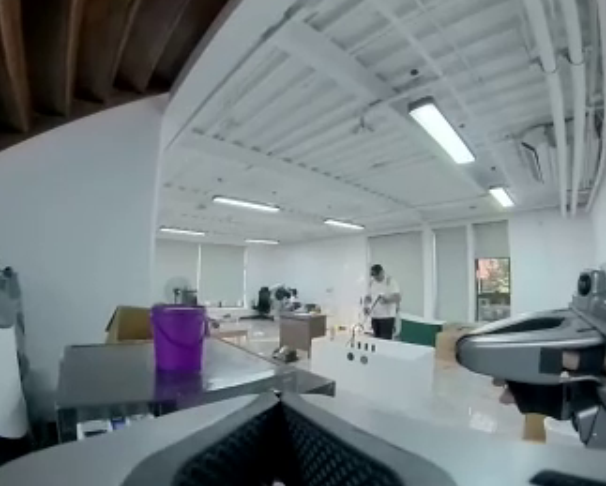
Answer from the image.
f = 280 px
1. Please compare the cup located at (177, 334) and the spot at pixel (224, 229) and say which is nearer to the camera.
the cup located at (177, 334)
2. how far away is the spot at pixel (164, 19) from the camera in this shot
approx. 115.3 cm
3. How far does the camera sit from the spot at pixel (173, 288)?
approx. 562.1 cm
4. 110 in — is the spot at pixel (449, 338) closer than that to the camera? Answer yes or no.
no
